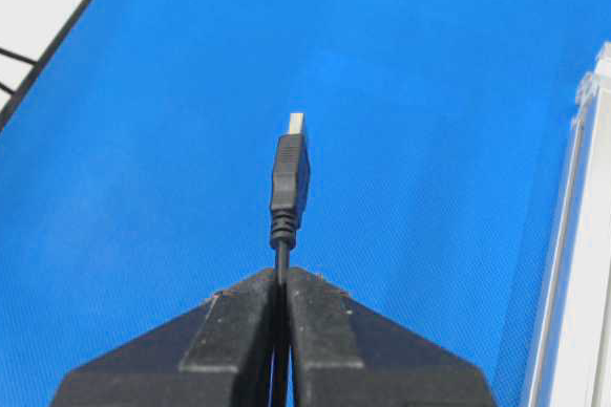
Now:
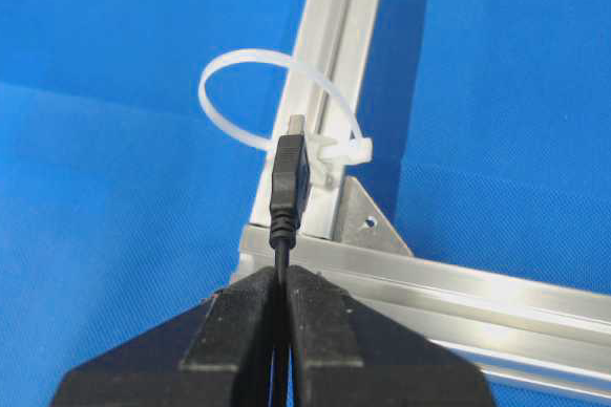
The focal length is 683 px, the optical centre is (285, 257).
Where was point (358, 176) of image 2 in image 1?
out of view
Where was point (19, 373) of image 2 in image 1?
out of view
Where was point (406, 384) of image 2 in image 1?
on the gripper
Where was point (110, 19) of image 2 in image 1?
out of view
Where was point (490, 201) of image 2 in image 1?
out of view
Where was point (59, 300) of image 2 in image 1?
out of view
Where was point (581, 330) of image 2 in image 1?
out of view
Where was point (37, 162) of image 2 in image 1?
out of view
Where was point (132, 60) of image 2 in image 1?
out of view
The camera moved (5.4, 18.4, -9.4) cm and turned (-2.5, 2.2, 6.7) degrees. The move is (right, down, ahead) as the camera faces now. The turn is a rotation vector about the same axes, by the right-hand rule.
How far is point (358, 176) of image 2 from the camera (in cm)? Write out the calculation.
Match in image 1: out of view, so can't triangulate
Estimated depth ≈ 27.8 cm
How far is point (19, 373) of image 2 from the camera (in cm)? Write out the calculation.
Match in image 1: out of view, so can't triangulate
Estimated depth ≈ 24.0 cm
